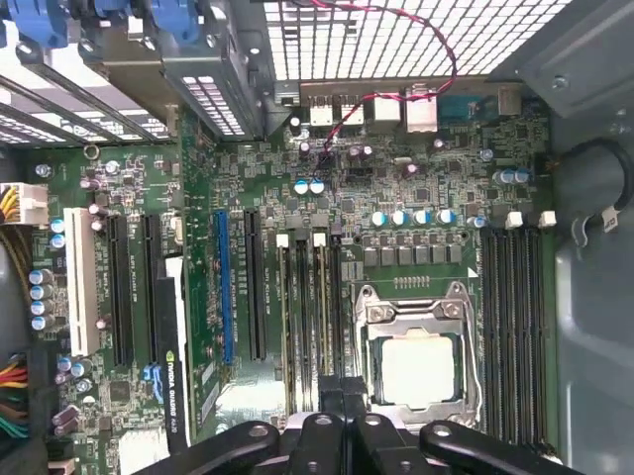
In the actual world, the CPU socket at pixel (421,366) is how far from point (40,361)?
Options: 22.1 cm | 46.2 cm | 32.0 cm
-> 22.1 cm
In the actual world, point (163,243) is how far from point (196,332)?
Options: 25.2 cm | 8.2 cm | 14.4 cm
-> 8.2 cm
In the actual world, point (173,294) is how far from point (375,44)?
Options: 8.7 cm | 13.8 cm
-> 13.8 cm
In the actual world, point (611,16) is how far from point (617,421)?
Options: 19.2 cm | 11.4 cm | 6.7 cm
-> 19.2 cm
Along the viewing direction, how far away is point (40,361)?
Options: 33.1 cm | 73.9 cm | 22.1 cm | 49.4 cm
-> 22.1 cm
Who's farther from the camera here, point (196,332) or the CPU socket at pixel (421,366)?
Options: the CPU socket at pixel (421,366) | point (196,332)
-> the CPU socket at pixel (421,366)
